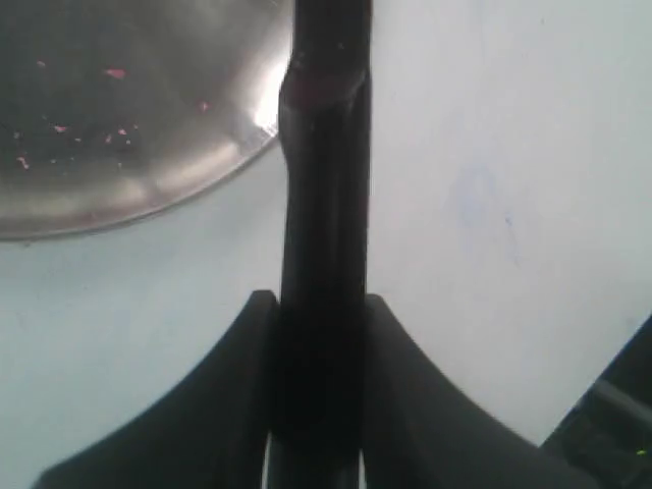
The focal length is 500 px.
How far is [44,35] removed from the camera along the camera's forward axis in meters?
0.18

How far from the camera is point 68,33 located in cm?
18.5

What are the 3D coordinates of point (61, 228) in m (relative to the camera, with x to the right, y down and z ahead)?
(-0.101, 0.003, 0.195)

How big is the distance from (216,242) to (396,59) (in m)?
0.13

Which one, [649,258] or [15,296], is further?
[649,258]

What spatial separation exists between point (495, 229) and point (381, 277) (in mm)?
93

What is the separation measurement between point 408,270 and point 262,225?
10.0cm

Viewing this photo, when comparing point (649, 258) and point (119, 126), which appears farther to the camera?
point (649, 258)

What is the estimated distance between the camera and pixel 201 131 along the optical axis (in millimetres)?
217

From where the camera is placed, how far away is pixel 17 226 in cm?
18.7

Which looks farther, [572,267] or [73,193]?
[572,267]

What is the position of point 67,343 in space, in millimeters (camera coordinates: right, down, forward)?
(-105, 51, 208)

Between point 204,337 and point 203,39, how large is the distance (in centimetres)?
13.5

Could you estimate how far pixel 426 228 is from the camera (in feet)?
0.97

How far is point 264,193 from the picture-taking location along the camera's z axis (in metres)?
0.24

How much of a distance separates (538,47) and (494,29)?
0.05 meters

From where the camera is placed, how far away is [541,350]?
0.39 meters

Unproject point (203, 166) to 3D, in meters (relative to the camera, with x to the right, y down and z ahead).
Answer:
(-0.053, -0.024, 0.221)

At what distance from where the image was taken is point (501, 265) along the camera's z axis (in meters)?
0.34

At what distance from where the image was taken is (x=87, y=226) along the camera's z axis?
0.654 feet

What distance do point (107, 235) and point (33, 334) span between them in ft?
0.15
